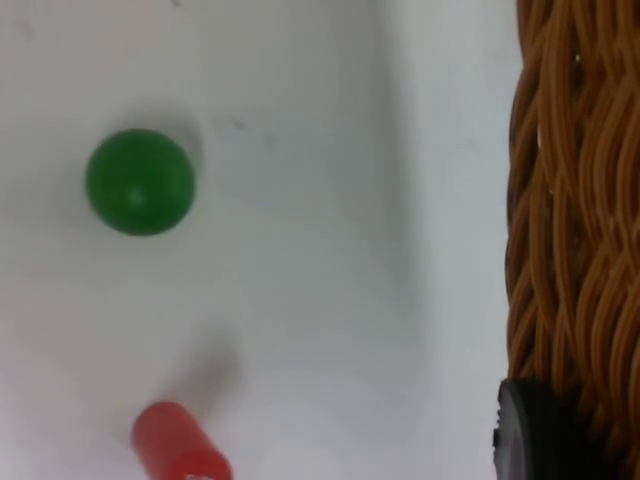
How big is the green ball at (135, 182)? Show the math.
Actual size ≈ 4.4 cm
Edges: (85, 182), (195, 182)
Size in the image = 195 - 85 = 110 px
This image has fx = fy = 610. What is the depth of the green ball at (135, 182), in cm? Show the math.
Depth = focal length × actual size / size in the image = 610 × 4.4 / 110 = 24.4 cm
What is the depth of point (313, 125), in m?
0.32
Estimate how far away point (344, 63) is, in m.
0.33
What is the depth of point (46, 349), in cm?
26.8
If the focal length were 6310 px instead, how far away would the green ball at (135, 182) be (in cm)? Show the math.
Depth = focal length × actual size / size in the image = 6310 × 4.4 / 110 = 252.4 cm
